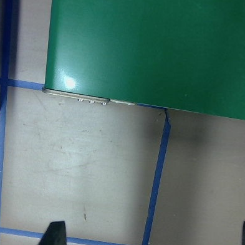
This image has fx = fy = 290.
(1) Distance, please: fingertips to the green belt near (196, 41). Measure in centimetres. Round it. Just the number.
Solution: 23
